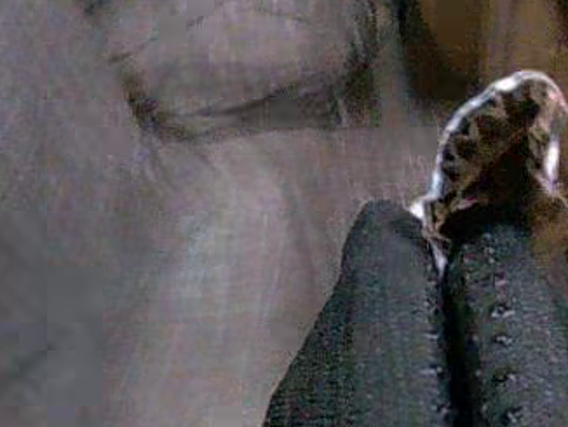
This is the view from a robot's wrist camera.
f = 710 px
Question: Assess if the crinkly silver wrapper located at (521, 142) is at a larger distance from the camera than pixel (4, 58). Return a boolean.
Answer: False

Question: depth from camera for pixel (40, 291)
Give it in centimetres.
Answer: Around 53.1 centimetres.

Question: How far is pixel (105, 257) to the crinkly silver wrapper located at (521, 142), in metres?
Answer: Approximately 0.552 metres.

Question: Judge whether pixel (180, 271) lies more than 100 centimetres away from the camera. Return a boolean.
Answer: False

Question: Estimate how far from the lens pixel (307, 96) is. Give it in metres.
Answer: Depth: 0.868 metres.

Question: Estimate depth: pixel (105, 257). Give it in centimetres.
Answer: I'd say 60.6 centimetres.

